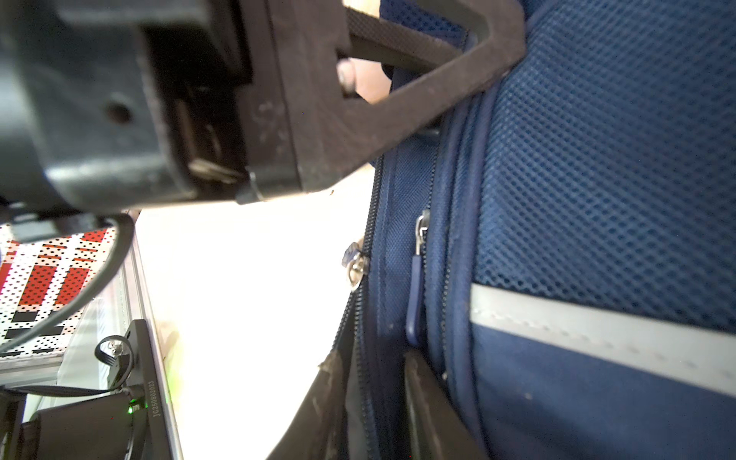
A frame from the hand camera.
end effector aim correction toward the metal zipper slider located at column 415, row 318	Right: 16mm, then up: 24mm.
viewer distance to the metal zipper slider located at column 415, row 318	87mm.
